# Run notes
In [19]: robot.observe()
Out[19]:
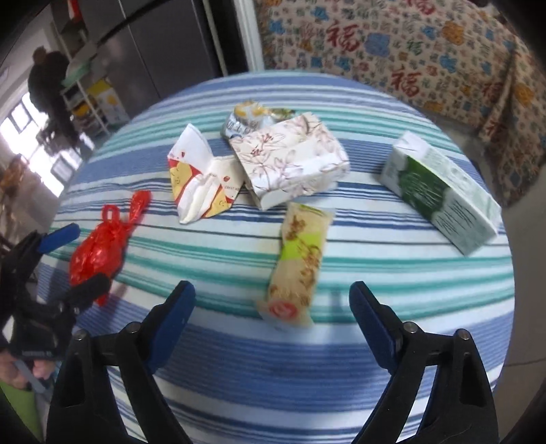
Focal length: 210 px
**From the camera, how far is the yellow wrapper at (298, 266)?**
roughly 5.3 inches

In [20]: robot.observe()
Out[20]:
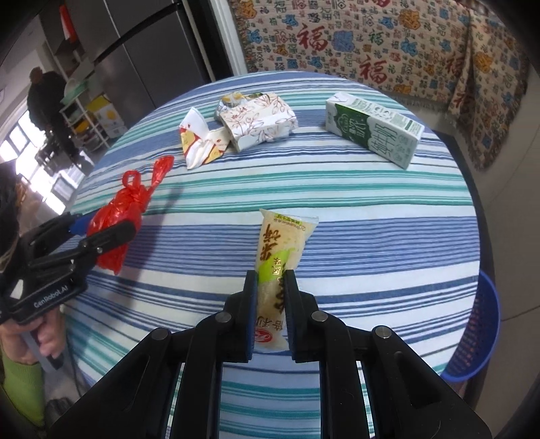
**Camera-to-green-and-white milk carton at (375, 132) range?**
roughly 7.6 inches

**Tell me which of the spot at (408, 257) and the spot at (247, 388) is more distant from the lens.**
the spot at (408, 257)

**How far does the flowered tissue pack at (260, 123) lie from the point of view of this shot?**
roughly 8.5 inches

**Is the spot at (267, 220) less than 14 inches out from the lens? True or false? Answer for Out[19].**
true

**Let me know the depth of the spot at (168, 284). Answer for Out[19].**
roughly 5.8 inches

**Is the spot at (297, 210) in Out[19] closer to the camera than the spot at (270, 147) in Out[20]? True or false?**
true

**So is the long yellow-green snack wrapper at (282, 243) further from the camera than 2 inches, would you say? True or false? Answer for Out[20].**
true

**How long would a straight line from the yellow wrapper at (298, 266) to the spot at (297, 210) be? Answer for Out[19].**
roughly 1.6 inches

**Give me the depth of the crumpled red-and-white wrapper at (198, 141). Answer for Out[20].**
roughly 10.1 inches

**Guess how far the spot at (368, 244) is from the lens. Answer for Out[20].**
roughly 6.5 inches

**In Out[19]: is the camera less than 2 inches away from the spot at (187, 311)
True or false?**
false

